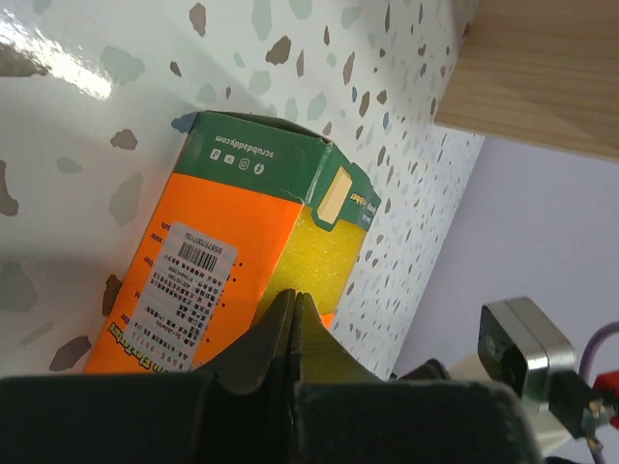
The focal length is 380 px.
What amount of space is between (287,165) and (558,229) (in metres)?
0.766

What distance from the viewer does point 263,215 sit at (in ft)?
0.433

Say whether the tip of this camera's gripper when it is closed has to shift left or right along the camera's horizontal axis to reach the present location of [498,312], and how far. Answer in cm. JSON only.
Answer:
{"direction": "right", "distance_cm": 9.6}

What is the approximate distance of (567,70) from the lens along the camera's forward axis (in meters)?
0.390

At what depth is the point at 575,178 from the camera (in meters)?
0.728

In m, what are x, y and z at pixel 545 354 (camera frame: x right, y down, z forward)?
(0.096, 0.050, 0.156)

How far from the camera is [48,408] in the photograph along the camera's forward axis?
1.24 inches

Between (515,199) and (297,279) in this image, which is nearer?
(297,279)

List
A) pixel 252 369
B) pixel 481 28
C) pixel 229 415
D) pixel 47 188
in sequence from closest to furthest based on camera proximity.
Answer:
pixel 229 415
pixel 252 369
pixel 47 188
pixel 481 28

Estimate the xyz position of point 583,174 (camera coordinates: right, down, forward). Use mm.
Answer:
(520, -118, 724)

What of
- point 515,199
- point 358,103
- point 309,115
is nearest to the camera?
point 309,115

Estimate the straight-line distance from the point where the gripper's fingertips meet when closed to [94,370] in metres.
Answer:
0.087

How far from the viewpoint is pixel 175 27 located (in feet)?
0.452

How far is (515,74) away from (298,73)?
0.323m

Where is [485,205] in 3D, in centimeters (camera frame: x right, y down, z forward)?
(35.7, -6.3, 79.1)

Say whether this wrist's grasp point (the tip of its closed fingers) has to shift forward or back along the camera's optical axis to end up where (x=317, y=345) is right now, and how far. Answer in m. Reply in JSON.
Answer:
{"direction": "back", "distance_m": 0.058}

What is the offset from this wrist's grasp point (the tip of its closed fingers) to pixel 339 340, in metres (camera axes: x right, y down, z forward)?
(0.035, 0.094, 0.276)

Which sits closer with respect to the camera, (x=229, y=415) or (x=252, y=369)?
(x=229, y=415)

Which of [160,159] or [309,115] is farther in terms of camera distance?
[309,115]

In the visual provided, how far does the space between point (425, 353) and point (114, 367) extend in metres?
0.746

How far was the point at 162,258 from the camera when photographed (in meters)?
0.147

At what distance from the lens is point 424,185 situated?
0.505m

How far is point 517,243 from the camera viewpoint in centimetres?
75.4

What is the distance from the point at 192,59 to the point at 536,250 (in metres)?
0.769

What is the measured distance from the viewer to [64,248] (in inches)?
5.15

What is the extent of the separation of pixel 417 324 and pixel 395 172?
0.510 metres
